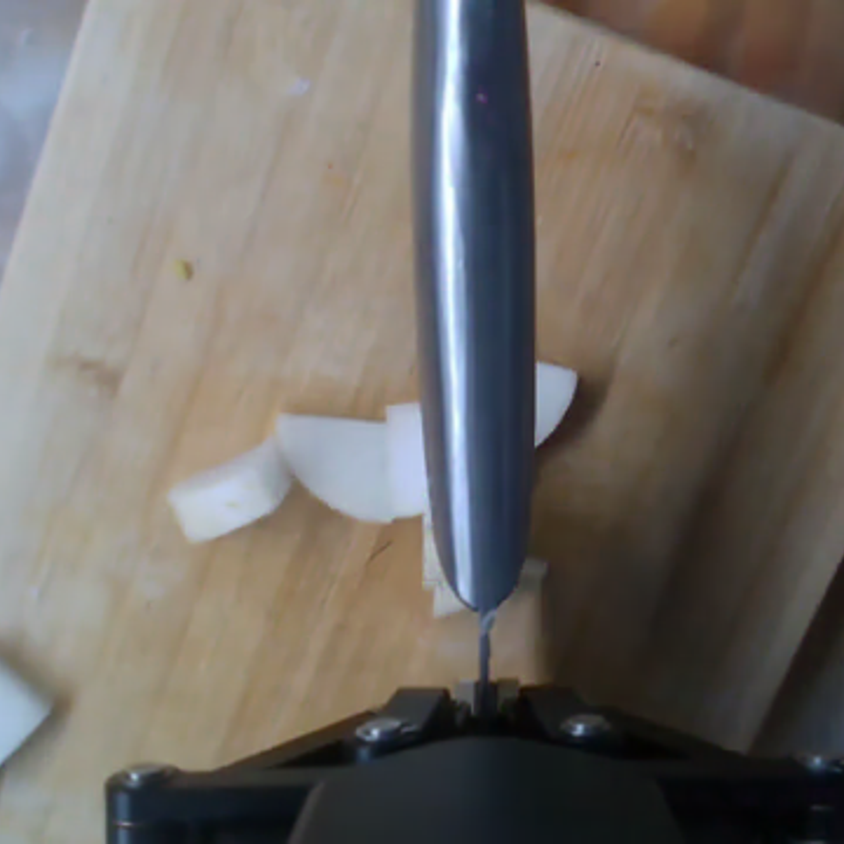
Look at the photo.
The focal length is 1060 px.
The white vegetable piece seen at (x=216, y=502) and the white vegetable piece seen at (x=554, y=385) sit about 9 centimetres from each other.
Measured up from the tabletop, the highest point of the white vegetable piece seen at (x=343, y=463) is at 3 centimetres.
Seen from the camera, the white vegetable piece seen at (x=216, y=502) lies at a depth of 27 centimetres.
